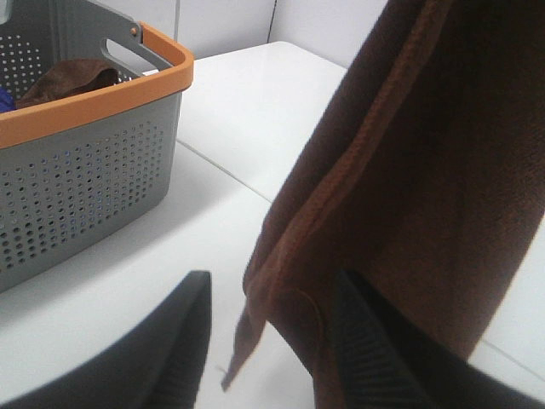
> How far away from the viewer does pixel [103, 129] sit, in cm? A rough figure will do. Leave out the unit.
39
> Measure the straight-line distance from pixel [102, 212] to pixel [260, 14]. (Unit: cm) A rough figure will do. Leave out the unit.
83
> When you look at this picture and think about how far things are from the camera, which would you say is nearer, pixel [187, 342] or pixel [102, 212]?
pixel [187, 342]
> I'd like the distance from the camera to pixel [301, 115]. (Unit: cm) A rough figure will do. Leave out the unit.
85
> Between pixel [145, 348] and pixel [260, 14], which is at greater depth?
pixel [260, 14]
